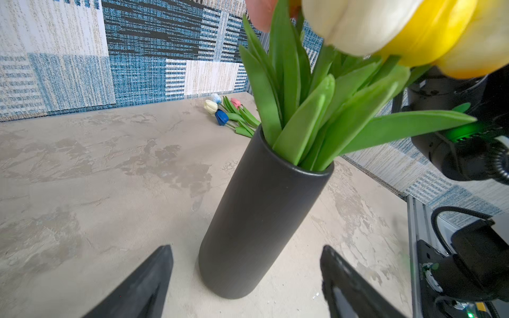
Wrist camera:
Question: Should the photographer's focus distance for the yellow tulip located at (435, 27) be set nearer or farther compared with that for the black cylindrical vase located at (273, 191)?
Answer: nearer

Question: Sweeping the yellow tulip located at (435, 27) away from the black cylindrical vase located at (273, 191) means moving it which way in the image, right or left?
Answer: right

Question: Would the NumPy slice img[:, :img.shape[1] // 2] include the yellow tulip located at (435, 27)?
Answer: no

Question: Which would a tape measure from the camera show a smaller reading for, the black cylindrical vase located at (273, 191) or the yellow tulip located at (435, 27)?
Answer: the yellow tulip

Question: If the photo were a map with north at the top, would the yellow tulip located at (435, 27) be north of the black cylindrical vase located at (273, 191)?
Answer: yes

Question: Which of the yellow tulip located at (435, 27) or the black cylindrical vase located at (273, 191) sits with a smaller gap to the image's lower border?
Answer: the black cylindrical vase

